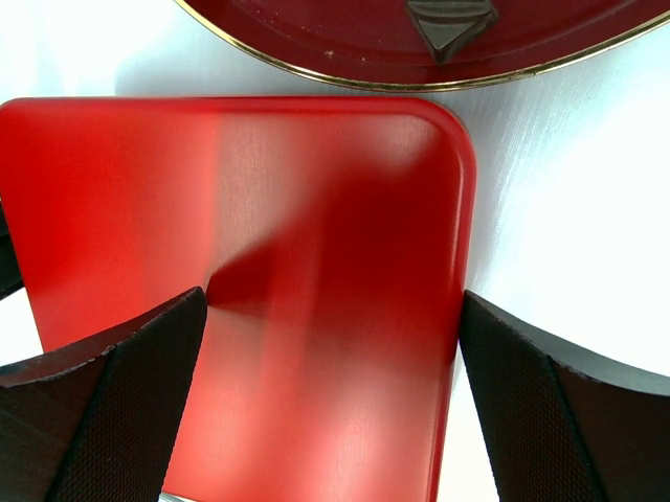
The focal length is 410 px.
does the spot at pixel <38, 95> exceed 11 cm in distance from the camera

Yes

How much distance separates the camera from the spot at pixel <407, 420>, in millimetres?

~141 mm

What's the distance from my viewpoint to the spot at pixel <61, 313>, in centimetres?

~18.0 cm

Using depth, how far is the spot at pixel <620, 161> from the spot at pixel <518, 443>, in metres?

~0.118 m

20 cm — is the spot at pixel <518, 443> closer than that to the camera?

Yes

